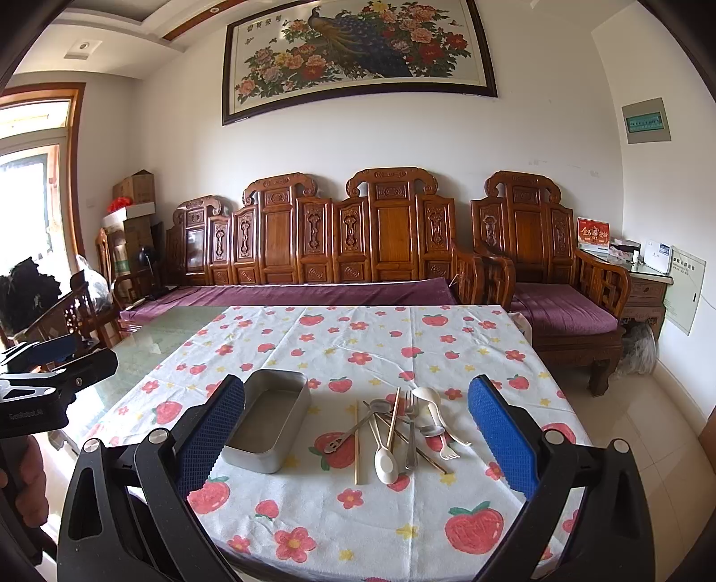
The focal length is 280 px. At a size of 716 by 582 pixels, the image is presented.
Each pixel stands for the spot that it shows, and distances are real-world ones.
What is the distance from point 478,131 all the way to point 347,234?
3.355ft

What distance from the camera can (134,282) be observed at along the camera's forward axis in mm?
1500

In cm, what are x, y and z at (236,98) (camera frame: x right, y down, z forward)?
(-84.0, -141.9, 139.8)

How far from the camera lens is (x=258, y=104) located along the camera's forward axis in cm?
140.3

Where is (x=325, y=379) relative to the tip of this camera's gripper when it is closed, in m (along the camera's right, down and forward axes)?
(-0.069, 0.132, 0.454)

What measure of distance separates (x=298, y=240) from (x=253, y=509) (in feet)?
4.914

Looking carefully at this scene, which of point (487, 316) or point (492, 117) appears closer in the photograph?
point (487, 316)

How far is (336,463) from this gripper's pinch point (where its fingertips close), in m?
0.325

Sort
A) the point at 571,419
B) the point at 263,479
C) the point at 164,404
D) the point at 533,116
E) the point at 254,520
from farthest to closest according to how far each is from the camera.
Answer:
the point at 533,116, the point at 164,404, the point at 571,419, the point at 263,479, the point at 254,520

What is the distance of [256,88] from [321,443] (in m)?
2.021

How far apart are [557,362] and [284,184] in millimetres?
1745

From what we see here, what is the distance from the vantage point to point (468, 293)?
3.531 feet

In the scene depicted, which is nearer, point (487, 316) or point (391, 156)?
point (487, 316)

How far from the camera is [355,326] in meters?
0.813

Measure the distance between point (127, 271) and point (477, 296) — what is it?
7.360ft

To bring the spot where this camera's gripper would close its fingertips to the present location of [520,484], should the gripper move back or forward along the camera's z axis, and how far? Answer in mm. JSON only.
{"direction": "back", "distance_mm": 68}

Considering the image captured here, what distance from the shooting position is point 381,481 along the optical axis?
1.102 ft

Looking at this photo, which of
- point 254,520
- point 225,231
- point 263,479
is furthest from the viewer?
point 225,231

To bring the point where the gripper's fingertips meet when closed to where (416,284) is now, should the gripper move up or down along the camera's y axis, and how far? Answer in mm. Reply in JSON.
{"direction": "up", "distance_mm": 130}

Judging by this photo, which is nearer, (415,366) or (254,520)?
(254,520)

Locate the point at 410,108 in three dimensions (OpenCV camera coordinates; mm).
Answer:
(319, -1140, 1312)

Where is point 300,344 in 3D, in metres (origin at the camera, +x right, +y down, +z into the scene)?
(-0.152, 0.115, 0.732)

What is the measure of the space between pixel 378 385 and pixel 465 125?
1538 millimetres

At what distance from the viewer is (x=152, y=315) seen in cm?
130.0

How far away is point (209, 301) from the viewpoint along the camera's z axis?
143.6 centimetres

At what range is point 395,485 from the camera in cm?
32.7

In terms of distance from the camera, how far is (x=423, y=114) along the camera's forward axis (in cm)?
131.4
